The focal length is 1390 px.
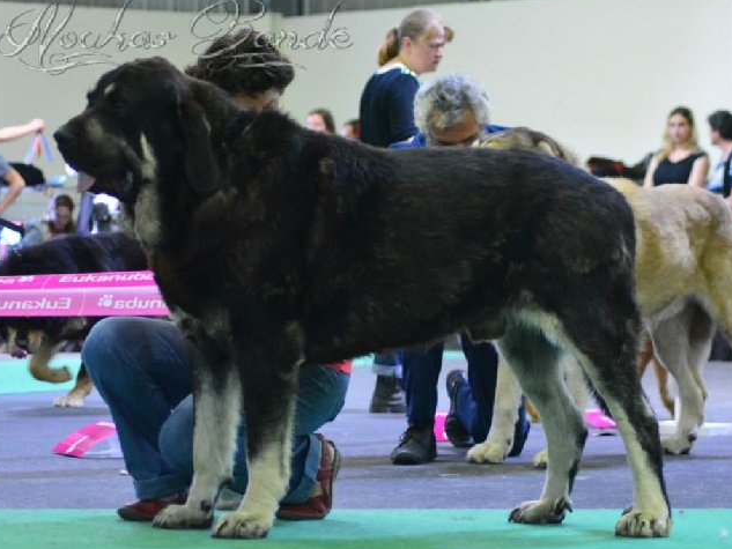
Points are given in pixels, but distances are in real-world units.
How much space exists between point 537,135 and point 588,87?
1206 centimetres

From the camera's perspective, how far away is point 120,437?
390 cm

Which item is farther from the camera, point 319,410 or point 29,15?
point 29,15

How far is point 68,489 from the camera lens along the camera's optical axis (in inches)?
180

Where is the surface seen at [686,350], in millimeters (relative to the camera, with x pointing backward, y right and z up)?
(-6168, 1425, -339)

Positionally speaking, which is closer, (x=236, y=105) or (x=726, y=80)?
(x=236, y=105)

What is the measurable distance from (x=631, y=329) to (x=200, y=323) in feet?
3.57

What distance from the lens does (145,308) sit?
22.8 feet

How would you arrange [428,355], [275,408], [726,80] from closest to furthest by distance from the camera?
[275,408] → [428,355] → [726,80]

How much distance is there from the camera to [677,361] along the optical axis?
20.1 feet

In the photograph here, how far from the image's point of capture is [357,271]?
136 inches

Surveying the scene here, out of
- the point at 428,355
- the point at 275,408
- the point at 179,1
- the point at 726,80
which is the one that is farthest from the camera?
the point at 179,1

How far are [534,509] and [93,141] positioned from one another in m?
1.53

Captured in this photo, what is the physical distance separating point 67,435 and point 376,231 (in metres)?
3.31

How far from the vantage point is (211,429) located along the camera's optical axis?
11.5 ft

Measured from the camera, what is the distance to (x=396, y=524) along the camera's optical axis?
3759 mm

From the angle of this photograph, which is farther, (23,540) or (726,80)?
(726,80)

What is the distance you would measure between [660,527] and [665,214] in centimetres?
264

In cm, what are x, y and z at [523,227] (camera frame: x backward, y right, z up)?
(-353, 40, 12)

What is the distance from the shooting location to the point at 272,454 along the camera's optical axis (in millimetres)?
3341

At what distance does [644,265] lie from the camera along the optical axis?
5772 millimetres

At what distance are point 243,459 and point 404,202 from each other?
875 millimetres

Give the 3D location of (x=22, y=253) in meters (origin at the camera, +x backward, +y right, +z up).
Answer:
(-7.83, -1.94, 0.12)
